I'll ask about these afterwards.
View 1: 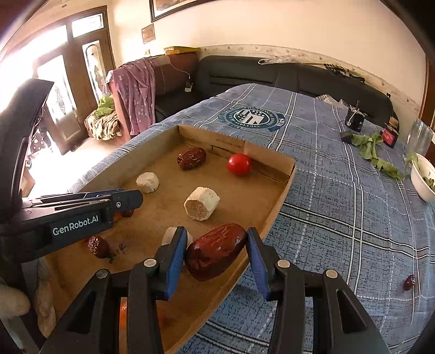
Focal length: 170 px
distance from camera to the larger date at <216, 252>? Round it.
10 cm.
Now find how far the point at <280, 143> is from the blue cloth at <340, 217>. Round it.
17 cm.
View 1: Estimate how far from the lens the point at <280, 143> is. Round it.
28 cm.
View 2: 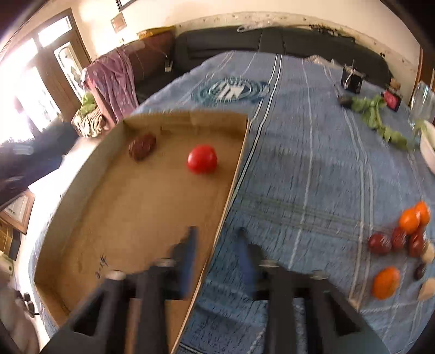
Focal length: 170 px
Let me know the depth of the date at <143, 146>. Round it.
21 cm.
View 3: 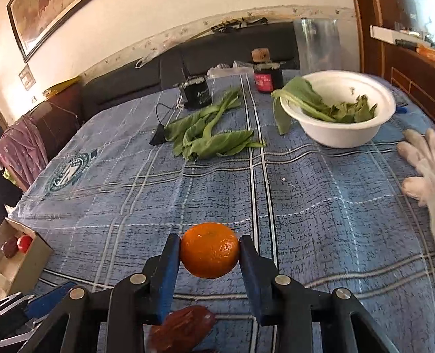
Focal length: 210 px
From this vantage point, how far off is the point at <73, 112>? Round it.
139 cm.
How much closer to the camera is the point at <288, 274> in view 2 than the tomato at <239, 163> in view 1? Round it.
14 cm.
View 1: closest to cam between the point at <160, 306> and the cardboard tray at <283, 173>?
The point at <160, 306>.
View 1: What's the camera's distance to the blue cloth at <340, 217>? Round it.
17 cm.
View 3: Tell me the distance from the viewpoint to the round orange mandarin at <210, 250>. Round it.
11 cm.
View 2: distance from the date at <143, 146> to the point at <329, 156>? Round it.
24 cm.
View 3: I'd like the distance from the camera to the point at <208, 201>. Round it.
20 cm.
